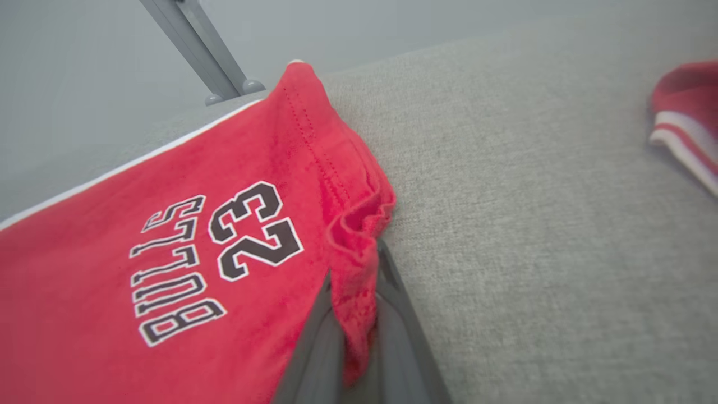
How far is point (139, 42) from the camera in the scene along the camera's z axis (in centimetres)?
43.6

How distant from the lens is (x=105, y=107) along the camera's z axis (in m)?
0.549

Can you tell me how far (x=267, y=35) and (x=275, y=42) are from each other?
1.5 centimetres

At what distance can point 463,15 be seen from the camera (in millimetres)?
387

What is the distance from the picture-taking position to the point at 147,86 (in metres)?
0.505

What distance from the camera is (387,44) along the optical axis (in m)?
0.437

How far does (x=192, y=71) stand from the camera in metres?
0.480

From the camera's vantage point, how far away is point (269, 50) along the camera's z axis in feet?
1.497

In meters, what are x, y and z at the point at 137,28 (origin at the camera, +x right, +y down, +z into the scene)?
(-0.350, -0.309, 0.416)

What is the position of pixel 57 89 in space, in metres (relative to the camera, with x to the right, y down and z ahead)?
(-0.593, -0.265, 0.509)

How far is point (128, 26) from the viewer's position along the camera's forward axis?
0.414 metres

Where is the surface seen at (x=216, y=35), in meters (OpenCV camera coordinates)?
(-0.229, -0.304, 0.435)

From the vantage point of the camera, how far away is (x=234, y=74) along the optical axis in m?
0.490
